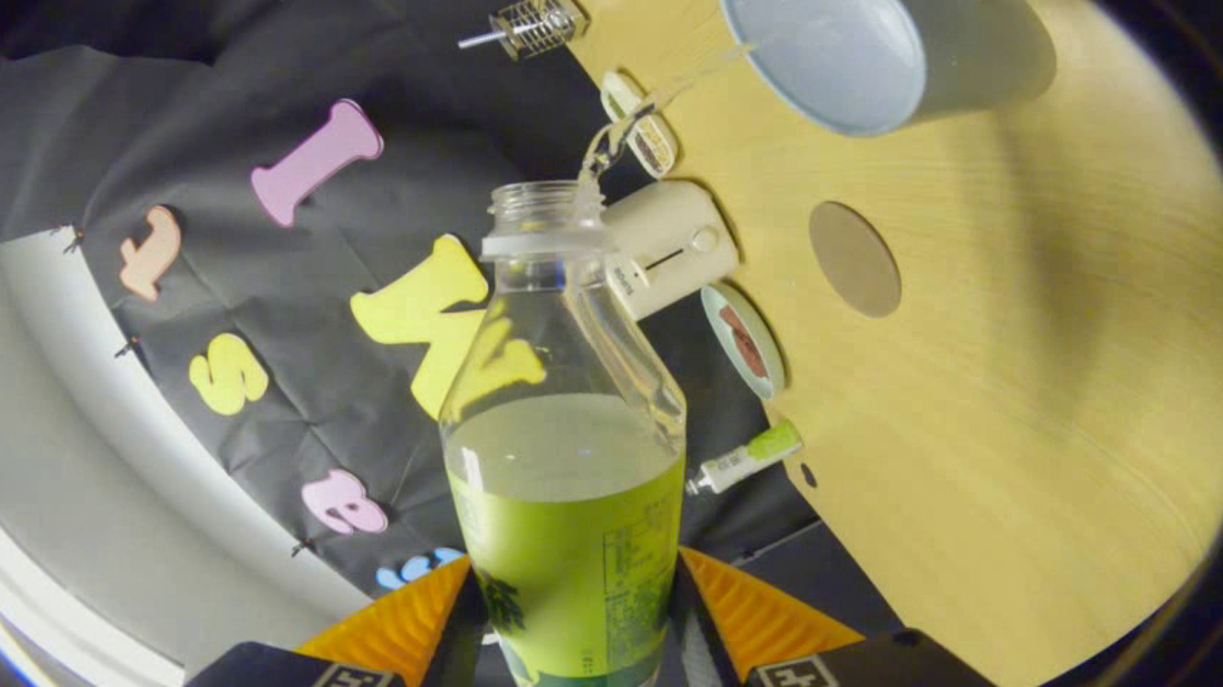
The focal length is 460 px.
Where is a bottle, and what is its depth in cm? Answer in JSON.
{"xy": [563, 435], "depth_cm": 9.3}
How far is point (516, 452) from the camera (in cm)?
9.2
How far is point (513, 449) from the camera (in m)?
0.09
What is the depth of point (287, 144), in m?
0.66
